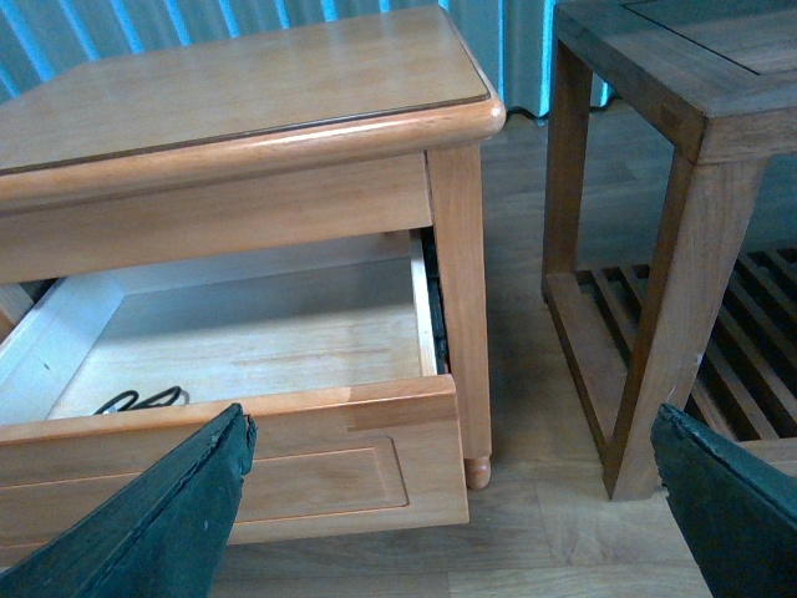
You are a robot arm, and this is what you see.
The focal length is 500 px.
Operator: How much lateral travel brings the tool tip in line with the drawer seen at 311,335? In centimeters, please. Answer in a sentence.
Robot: The lateral move that lines the hand up with the drawer seen at 311,335 is 9.1 centimeters left.
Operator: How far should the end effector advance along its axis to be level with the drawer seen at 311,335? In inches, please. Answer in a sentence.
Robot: The remaining forward travel before the fingers are even with the drawer seen at 311,335 is 12.3 inches.
